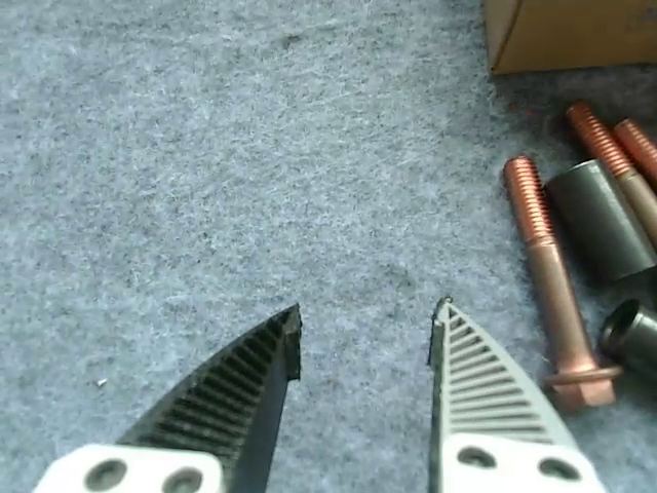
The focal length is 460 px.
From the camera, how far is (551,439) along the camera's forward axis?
79mm

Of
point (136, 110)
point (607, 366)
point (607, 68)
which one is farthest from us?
point (136, 110)

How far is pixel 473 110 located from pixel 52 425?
0.579 feet

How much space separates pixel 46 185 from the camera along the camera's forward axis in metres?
0.175

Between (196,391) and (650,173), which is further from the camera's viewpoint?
(650,173)

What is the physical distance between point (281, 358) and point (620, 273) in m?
0.094

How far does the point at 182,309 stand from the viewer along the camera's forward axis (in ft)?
0.514

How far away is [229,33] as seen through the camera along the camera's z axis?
7.01 inches

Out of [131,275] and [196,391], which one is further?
[131,275]

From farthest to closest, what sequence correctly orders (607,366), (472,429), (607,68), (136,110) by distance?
(136,110) → (607,68) → (607,366) → (472,429)

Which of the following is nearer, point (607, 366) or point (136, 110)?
point (607, 366)

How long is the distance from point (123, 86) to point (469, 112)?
0.426 feet

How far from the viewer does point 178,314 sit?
157mm

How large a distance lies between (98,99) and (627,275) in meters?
0.191

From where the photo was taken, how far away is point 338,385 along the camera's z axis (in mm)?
144

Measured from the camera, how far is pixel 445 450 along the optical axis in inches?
2.98

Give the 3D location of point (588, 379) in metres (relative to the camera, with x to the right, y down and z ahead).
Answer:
(0.068, 0.035, 0.121)

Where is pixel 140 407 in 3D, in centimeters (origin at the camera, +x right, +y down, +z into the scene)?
(-6.2, 5.3, 15.2)

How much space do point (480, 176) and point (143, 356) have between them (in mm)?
127

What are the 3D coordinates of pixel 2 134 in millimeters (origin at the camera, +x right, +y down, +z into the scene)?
(-129, -44, 183)

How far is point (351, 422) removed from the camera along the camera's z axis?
0.464ft

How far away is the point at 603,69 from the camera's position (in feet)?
0.504
